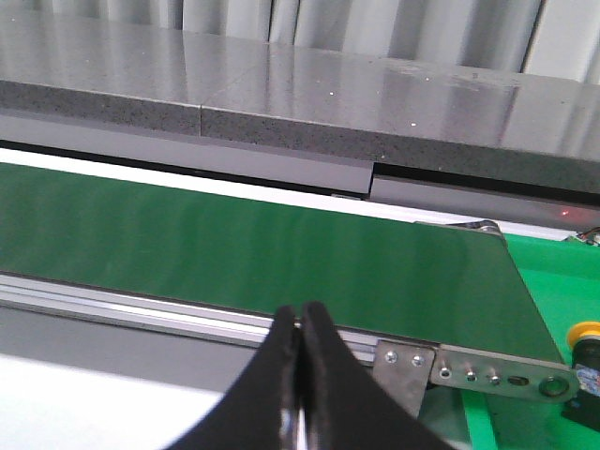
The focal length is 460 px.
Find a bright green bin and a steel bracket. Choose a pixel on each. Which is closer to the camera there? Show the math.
Bright green bin: at (553, 310), depth ≈ 42.7 cm
Steel bracket: at (487, 376), depth ≈ 27.0 cm
Depths: 27.0 < 42.7
Closer: steel bracket
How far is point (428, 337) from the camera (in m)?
0.277
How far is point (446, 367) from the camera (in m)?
0.272
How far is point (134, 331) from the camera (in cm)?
35.6
